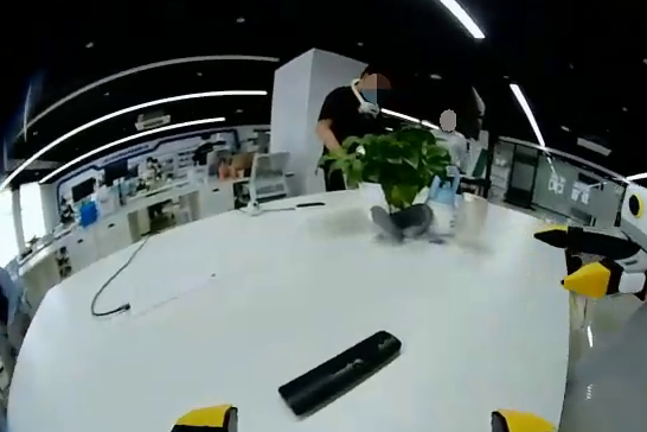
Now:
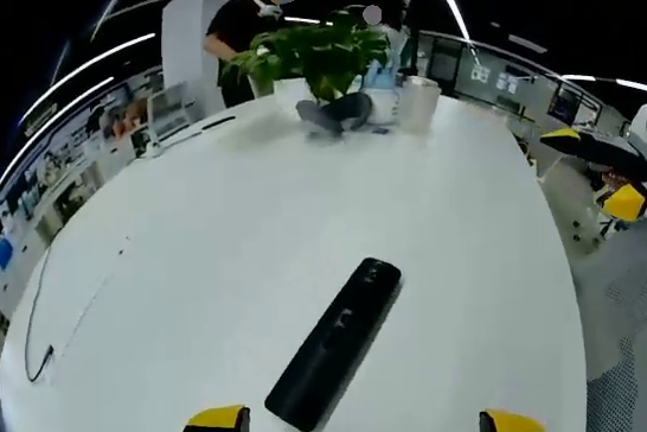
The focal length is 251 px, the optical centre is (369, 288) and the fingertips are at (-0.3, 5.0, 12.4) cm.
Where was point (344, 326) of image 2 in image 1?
[352, 369]
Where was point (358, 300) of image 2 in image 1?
[366, 355]
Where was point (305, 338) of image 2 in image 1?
[320, 364]
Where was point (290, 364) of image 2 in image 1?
[305, 375]
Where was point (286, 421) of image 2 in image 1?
[287, 405]
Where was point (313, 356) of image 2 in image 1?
[321, 377]
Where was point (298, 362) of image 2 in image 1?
[309, 375]
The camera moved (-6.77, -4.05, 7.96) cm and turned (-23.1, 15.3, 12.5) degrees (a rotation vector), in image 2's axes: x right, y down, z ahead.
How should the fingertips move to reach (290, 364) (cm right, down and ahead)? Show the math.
In image 1: (305, 375)
Lens distortion: small
Corrected for the turn = (305, 375) rotated by (23.1, -15.3, -12.5) degrees = (244, 294)
Parallax in y = 294 - 364 = -70 px
Pixels from centre = 294 - 288 = 6 px
Depth = (focal length * move down - pixels from centre * move ahead) / parallax = (251 * (-4.05) - 6 * 7.96) / (-70) = (-1016.55 - 47.76) / (-70) = -1064.31 / (-70) = 15.2 cm
Right of the camera ~ -5.1 cm
Down from the camera ~ 5.0 cm
From the fingertips = (right, down, depth) - fingertips = (-5.1, 5.0, 15.2) - (-0.3, 5.0, 12.4) = (-4.8, 0.0, 2.8) cm
Is that point where the fingertips would close? no
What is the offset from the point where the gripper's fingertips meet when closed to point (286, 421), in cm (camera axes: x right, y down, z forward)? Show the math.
In image 1: (287, 405)
Lens distortion: large, but it has little effect on this depth
Corrected for the turn = (287, 405) rotated by (23.1, -15.3, -12.5) degrees = (236, 325)
Parallax in y = 325 - 421 = -96 px
Pixels from centre = 325 - 288 = 37 px
Depth = (focal length * move down - pixels from centre * move ahead) / parallax = (251 * (-4.05) - 37 * 7.96) / (-96) = (-1016.55 - 294.52) / (-96) = -1311.07 / (-96) = 13.7 cm
Right of the camera ~ -5.3 cm
Down from the camera ~ 8.4 cm
From the fingertips = (right, down, depth) - fingertips = (-5.3, 8.4, 13.7) - (-0.3, 5.0, 12.4) = (-5.0, 3.4, 1.3) cm
Is that point where the fingertips would close? no
